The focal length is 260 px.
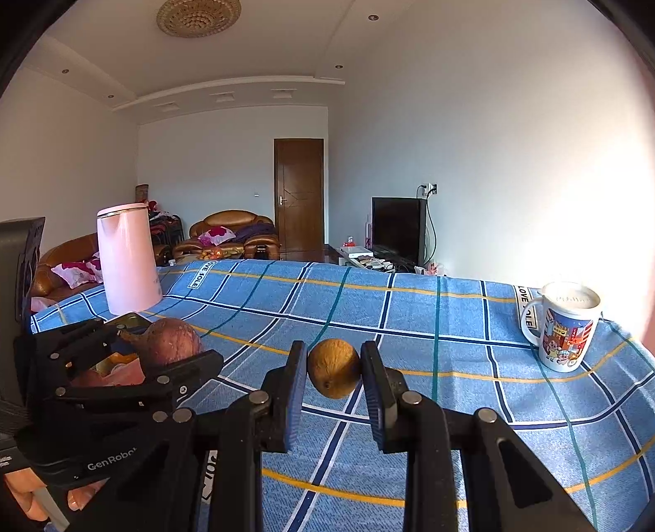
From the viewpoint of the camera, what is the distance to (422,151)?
1643 mm

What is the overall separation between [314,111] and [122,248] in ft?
15.194

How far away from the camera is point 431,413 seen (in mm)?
65

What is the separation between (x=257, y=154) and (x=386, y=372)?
457.4cm

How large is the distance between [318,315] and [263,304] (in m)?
0.101

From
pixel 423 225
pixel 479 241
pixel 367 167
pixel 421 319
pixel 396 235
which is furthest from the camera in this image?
pixel 367 167

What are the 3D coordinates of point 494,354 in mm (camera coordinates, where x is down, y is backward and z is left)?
(113, -270, -221)

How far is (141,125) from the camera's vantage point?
10.574 feet

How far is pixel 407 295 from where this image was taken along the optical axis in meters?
0.377

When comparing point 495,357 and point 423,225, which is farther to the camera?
point 423,225

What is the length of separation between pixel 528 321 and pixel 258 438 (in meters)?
0.403

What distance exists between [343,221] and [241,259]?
329.3cm

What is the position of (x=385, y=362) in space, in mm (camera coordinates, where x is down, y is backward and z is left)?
(111, -274, -67)

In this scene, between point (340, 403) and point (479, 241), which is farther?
point (479, 241)

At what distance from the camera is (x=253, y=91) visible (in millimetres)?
3187

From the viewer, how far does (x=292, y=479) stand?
5.28 inches

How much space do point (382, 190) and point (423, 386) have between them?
7.760 ft

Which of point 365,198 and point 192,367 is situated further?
point 365,198

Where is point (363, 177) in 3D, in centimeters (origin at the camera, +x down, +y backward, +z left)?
(-102.7, -282.3, -41.6)

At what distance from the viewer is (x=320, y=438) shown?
0.174 metres

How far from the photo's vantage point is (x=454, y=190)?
1381 millimetres

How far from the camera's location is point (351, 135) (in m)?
3.088

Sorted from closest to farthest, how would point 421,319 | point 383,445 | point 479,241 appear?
point 383,445
point 421,319
point 479,241
